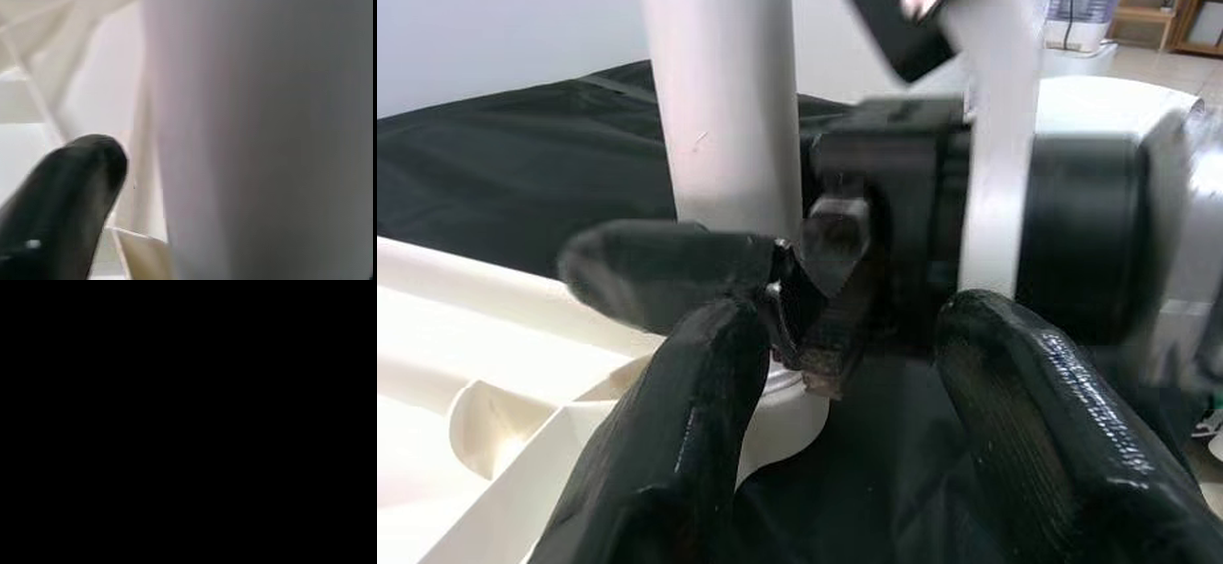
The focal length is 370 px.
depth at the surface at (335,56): 45 mm.
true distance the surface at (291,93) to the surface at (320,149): 10 mm.
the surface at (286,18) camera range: 43 mm.
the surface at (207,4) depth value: 45 mm.
